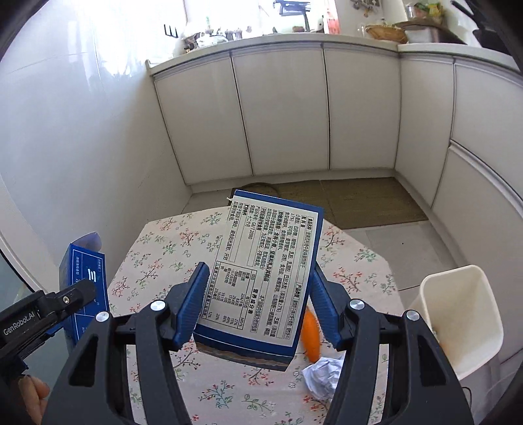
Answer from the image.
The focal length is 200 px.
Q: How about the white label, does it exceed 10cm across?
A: no
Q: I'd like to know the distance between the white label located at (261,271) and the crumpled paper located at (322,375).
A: around 19.0cm
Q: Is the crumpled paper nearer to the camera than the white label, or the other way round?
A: the white label
